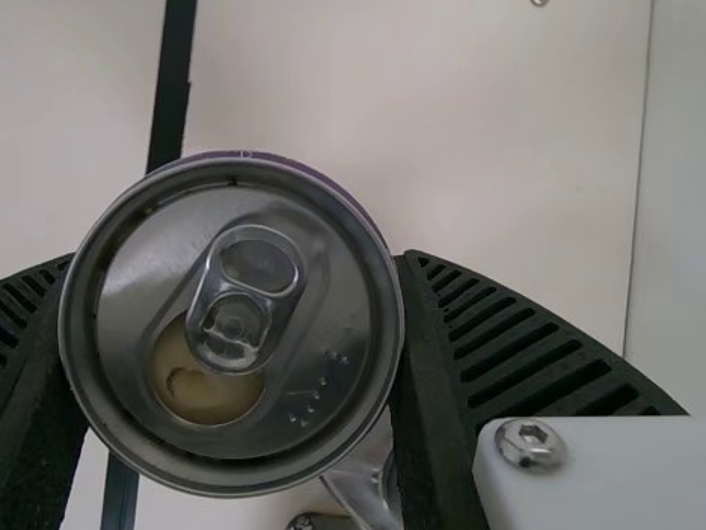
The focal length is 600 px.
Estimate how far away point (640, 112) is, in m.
0.397
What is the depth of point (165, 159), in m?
0.343
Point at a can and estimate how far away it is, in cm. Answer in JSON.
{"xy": [231, 310], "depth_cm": 9.2}
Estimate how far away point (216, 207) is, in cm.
9.5
